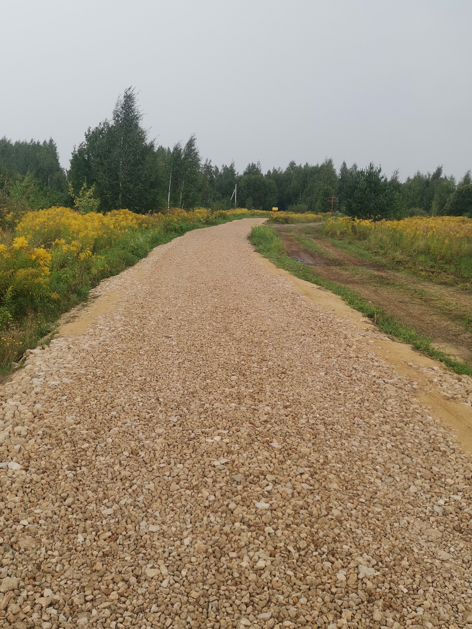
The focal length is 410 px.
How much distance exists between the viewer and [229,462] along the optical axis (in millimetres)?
4341

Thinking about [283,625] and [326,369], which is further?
[326,369]

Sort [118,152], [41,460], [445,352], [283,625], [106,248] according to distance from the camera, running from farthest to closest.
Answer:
[118,152]
[106,248]
[445,352]
[41,460]
[283,625]

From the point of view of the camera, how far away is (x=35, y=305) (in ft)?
27.5

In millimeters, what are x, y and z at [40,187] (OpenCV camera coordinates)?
(-16581, -10859, 33311)

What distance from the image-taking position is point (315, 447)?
4.67m

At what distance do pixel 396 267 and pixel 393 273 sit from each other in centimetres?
136

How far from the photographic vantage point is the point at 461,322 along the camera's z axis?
32.0 ft

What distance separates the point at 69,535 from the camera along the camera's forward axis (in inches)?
134

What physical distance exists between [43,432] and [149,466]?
134 cm

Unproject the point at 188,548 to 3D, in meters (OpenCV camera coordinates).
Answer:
(-0.38, 1.83, 3.36)

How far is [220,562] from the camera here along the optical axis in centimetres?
327

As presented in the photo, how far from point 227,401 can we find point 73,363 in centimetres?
254

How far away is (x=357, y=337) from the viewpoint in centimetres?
813

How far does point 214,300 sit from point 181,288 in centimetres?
151

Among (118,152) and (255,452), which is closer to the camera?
(255,452)

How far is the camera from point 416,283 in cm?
1384

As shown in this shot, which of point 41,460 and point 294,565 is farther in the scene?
point 41,460

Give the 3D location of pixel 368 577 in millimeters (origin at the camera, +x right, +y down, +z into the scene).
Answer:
(983, 1942, 3212)

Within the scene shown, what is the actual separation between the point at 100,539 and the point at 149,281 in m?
9.36

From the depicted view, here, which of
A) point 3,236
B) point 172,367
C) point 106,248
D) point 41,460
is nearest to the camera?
point 41,460

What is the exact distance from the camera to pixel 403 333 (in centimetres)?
850

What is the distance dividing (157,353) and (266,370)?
186 centimetres
